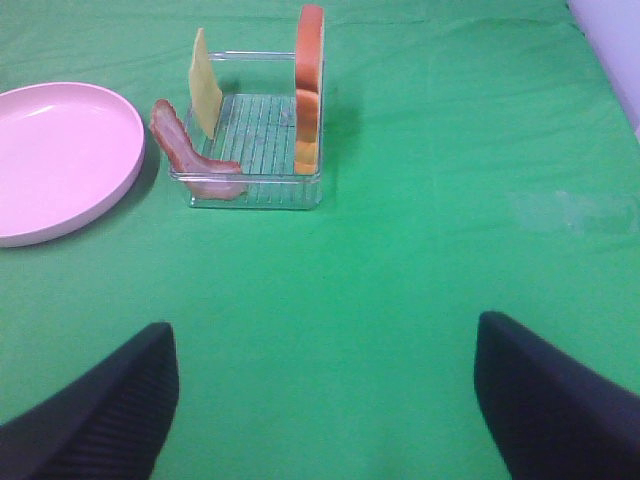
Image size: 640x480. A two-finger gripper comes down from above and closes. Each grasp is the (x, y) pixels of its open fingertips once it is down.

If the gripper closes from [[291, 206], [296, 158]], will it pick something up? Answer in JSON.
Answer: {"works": false, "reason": "off_balance"}

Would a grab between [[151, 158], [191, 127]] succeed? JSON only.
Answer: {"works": false, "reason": "slips"}

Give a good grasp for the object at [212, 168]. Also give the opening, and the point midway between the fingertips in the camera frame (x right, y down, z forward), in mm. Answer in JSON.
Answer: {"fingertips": [[220, 136], [223, 194]], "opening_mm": 78, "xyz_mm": [-90, -54, 463]}

